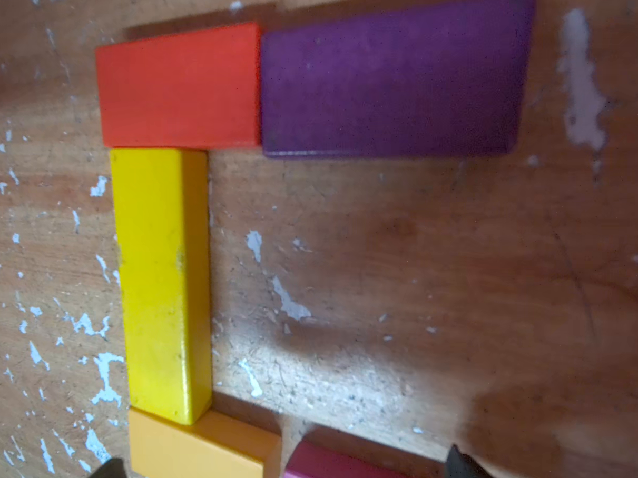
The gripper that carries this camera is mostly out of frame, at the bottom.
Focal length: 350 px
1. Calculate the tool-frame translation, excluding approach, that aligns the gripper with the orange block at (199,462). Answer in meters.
0.03 to the left / 0.03 down
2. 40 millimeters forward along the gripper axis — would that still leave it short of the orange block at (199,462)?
Nope.
